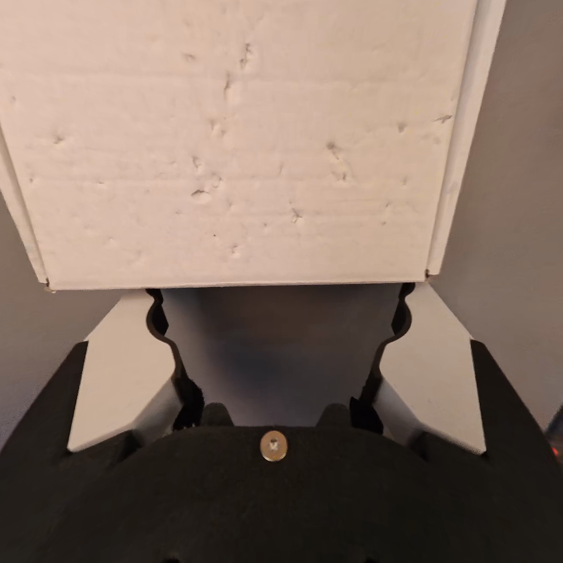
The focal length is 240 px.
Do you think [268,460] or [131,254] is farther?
[131,254]

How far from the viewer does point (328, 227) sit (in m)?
0.09

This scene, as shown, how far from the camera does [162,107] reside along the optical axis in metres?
0.07

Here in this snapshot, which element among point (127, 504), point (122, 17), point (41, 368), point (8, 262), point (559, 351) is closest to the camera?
point (127, 504)

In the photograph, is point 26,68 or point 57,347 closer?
point 26,68

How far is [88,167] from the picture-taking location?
0.08 m

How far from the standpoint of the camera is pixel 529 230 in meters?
0.15

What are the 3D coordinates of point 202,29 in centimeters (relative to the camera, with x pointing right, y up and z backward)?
(-2.2, 7.1, -6.7)

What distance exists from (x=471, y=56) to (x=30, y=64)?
0.425ft

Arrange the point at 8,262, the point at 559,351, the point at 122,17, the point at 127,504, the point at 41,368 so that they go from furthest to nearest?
the point at 559,351, the point at 41,368, the point at 8,262, the point at 122,17, the point at 127,504

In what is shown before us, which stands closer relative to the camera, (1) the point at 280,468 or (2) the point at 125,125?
(1) the point at 280,468

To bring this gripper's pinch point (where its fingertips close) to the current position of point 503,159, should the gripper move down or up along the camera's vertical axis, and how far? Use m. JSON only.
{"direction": "up", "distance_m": 0.056}

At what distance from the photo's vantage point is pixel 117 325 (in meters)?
0.09

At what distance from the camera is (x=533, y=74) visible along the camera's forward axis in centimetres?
12.3

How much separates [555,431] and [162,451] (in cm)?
38.4

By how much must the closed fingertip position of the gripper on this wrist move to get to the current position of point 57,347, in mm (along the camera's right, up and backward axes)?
(-146, -57, -2)

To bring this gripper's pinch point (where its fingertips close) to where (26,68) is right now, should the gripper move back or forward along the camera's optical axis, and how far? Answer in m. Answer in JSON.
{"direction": "back", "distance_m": 0.086}

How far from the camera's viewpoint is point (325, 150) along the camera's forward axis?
0.259ft

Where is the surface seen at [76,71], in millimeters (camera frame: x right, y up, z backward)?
(-59, 60, -68)

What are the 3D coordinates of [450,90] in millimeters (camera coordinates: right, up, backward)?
(54, 61, -75)

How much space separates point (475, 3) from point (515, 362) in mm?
223

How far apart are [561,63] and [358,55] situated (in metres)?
0.14

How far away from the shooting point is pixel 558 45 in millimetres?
119

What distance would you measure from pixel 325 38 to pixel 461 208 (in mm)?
124

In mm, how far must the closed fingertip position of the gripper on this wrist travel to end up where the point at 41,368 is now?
176

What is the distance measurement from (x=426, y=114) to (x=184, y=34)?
0.08m

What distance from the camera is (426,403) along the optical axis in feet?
0.20
